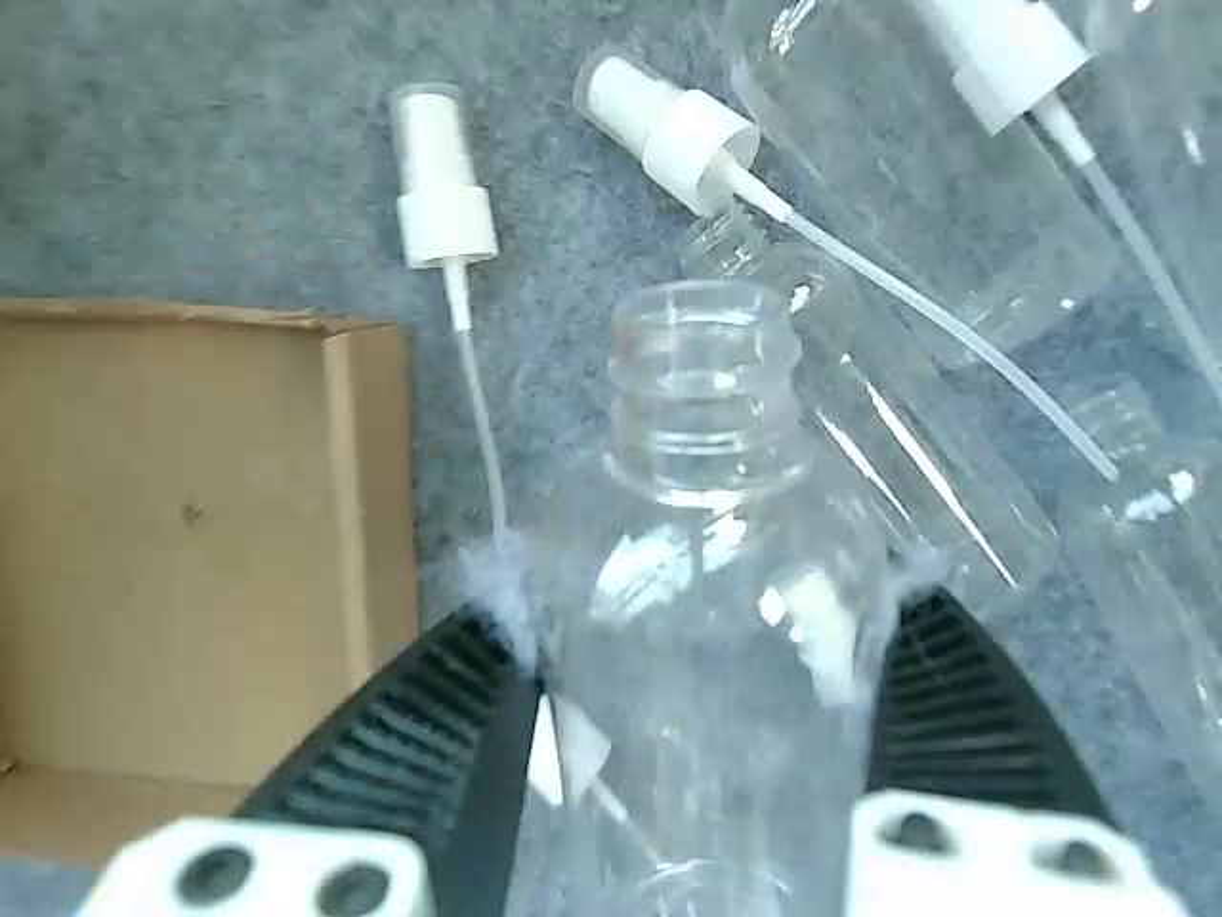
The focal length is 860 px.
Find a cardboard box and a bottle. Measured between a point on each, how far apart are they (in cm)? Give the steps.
Cardboard box: at (210, 572), depth ≈ 25.7 cm
Bottle: at (948, 495), depth ≈ 22.2 cm
Offset across the image ≈ 20.7 cm
Depth offset = 25.7 − 22.2 = 3.5 cm
Total distance = √(offset across the image² + depth offset²) = √(20.7² + 3.5²) = 21.0 cm
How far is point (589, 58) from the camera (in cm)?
20.7
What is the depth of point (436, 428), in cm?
23.7
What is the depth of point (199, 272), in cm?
23.6
